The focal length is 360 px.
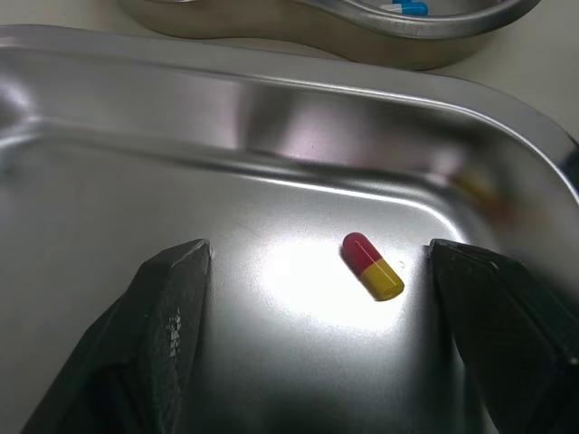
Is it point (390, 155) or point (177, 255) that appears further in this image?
point (390, 155)

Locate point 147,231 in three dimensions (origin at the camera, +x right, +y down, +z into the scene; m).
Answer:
(-0.047, 0.004, 0.112)

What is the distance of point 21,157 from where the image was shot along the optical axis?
12.5cm

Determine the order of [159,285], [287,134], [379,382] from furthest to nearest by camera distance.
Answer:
[287,134] > [379,382] > [159,285]

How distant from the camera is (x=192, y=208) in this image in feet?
0.378

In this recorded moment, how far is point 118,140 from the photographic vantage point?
12.4 cm

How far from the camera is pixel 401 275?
0.104 meters

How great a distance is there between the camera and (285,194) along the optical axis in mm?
116

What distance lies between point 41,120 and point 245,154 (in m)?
0.077

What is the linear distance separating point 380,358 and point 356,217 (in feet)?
0.136

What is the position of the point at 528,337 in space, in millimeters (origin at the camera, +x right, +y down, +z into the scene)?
(40, 21, 61)

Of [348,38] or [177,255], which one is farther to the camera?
[348,38]

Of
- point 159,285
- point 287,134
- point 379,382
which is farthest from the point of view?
point 287,134

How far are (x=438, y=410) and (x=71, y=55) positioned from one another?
0.493 ft

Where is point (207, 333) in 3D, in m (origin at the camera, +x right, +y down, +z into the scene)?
(-0.024, 0.032, 0.099)

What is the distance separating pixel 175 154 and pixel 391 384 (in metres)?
0.098

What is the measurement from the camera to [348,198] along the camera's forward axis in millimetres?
115

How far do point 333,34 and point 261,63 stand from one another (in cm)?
3.3

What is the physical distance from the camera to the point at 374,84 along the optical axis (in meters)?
0.101

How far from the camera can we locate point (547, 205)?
0.293ft

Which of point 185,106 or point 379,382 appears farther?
point 185,106

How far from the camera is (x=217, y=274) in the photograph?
106 millimetres

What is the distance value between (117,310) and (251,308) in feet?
0.145
